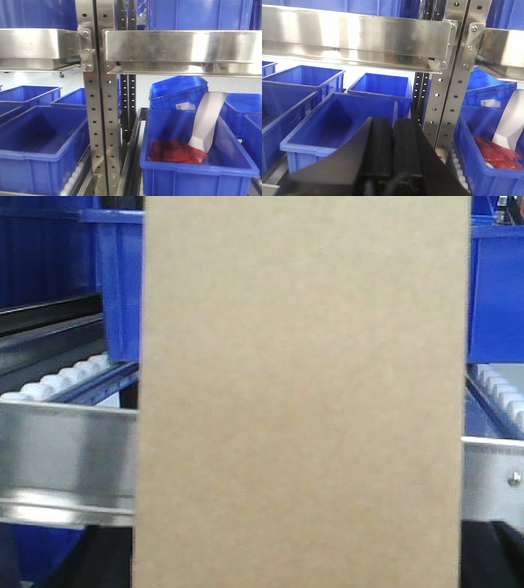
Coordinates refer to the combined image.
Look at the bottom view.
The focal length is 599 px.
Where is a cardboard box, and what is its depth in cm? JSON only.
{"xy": [306, 371], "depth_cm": 8.5}
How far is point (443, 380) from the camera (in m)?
0.086
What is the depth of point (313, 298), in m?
0.085
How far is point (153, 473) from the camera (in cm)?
8.8
